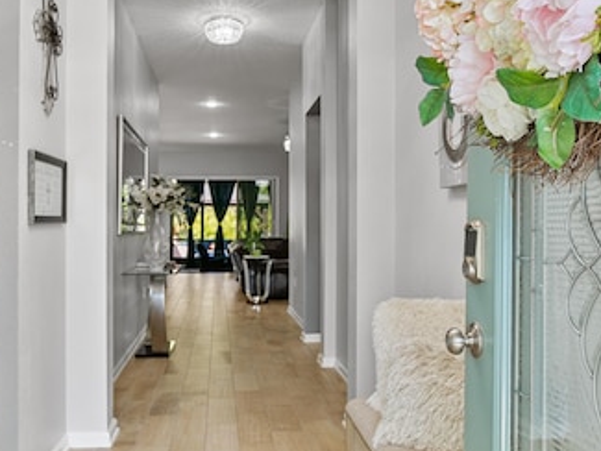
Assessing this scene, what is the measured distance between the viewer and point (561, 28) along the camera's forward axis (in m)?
0.70

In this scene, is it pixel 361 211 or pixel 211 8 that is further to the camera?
pixel 211 8

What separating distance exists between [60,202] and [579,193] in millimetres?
2390

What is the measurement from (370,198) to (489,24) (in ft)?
7.88

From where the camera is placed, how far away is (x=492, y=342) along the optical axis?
1.18 m

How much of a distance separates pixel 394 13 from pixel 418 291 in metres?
1.44

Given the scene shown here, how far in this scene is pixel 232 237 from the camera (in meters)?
14.1

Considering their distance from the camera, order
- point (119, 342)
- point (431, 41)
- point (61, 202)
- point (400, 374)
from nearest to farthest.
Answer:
point (431, 41)
point (400, 374)
point (61, 202)
point (119, 342)

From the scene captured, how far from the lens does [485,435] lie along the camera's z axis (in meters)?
1.21

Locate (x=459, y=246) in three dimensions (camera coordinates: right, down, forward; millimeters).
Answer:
(578, 76, 2307)

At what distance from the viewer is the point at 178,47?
5.79 metres

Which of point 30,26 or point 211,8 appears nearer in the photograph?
point 30,26

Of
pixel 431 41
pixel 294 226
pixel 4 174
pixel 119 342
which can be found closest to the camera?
pixel 431 41

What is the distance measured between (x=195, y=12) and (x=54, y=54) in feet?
7.64

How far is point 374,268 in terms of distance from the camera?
127 inches

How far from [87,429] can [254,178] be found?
33.4ft

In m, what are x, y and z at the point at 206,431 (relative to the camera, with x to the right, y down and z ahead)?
(-0.50, 1.09, 3.28)

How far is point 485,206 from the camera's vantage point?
1.22 m

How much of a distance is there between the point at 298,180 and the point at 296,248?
77 cm

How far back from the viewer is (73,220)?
9.87 feet

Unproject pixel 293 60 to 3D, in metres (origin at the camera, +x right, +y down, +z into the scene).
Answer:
(-0.08, -1.70, 6.31)

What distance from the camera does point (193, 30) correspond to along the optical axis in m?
5.31

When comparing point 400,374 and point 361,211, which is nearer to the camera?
point 400,374
